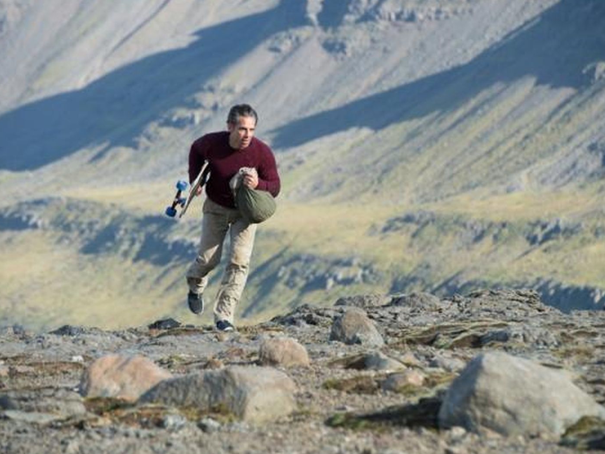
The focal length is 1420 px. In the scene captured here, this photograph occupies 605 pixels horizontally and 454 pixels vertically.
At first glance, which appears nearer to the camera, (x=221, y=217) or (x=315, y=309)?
(x=221, y=217)

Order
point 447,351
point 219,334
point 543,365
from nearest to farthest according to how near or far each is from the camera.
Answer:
point 543,365 < point 447,351 < point 219,334

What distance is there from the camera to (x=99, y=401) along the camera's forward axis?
17614 mm

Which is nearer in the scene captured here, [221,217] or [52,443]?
[52,443]

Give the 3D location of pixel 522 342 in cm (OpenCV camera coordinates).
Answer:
(342, 180, 2208)

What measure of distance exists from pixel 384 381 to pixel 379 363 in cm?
174

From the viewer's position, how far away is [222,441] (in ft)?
48.5

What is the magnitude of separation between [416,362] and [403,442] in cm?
590

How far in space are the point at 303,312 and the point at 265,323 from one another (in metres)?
0.87

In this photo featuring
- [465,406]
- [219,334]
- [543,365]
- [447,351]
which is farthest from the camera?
[219,334]

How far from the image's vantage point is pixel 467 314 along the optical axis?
2920 cm

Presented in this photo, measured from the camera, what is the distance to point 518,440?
14204mm

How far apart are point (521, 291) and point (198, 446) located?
19.7m

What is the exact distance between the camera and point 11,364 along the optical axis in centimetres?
2372

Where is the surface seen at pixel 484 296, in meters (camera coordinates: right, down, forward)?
(4.17, 1.58, 32.39)

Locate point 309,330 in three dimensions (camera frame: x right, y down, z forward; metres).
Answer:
(0.14, 2.04, 27.90)

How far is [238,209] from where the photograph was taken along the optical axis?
2496cm

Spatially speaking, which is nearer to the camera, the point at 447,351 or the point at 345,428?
the point at 345,428

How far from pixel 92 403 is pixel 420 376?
413 cm

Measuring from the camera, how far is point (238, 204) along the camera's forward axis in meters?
24.6

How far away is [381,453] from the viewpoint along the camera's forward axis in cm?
1374

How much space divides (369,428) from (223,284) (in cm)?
1131

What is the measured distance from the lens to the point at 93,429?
15800 mm
